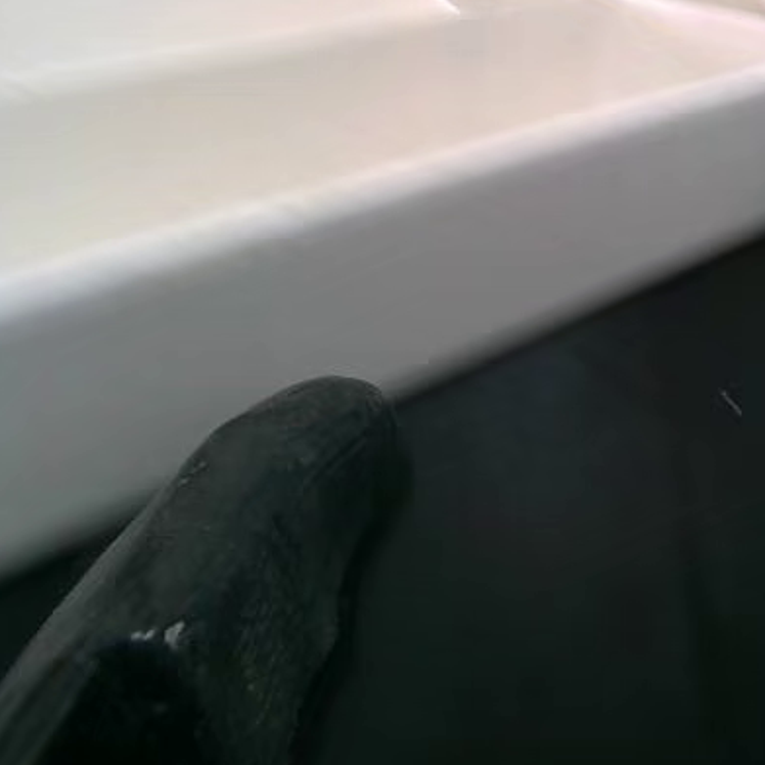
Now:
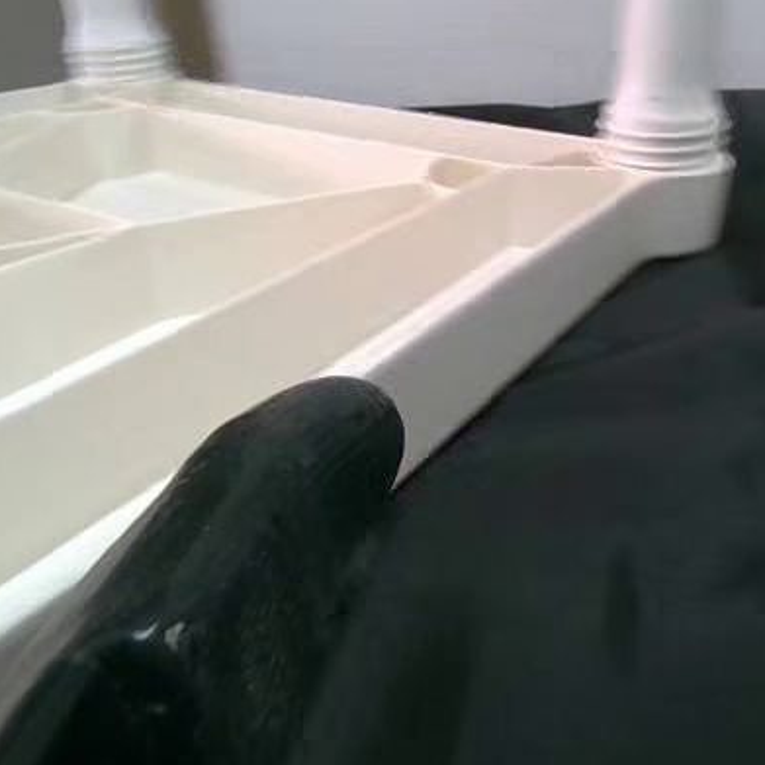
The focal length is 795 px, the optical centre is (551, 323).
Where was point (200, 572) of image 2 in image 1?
on the gripper
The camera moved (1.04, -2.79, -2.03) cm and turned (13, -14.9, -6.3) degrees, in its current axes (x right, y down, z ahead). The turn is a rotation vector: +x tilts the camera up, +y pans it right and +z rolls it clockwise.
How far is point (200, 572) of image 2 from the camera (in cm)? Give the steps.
Match in image 1: it moves with the camera, so can't triangulate
Estimated depth ≈ 6.1 cm
